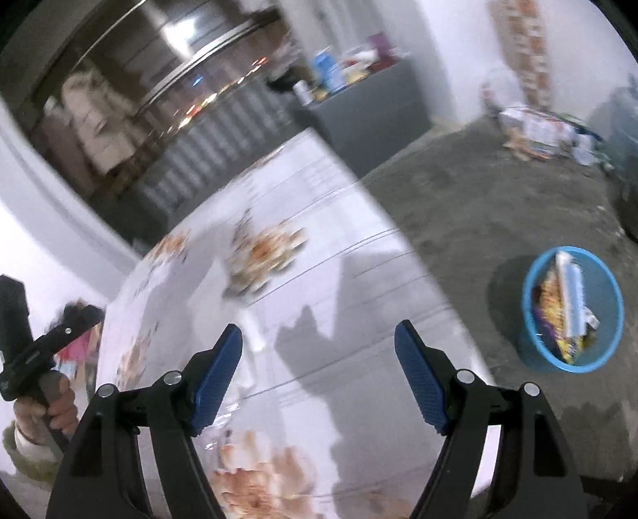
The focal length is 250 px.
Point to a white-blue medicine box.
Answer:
[573,298]

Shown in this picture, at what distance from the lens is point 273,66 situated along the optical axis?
1.737 meters

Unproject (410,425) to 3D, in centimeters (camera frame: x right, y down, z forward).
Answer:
(5.9, 10.5, 12.7)

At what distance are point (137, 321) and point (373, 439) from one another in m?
0.460

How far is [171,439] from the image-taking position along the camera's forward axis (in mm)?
45

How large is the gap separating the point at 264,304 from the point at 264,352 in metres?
0.053

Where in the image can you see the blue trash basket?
[573,362]

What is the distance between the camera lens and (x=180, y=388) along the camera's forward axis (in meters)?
0.065

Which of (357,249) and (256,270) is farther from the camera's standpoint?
(256,270)

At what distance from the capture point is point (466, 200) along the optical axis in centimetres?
76.5

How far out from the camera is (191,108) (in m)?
1.756

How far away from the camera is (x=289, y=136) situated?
1940 millimetres

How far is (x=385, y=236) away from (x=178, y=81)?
238.8 centimetres

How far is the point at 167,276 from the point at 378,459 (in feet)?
1.453

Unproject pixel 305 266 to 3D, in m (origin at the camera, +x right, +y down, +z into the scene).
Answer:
(-0.014, 0.007, 0.255)

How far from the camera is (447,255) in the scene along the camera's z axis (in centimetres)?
69.4

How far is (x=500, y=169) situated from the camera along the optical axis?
758mm

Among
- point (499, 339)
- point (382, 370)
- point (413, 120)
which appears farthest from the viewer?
point (413, 120)

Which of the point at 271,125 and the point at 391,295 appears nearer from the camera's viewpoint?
the point at 391,295

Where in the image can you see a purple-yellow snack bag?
[546,296]
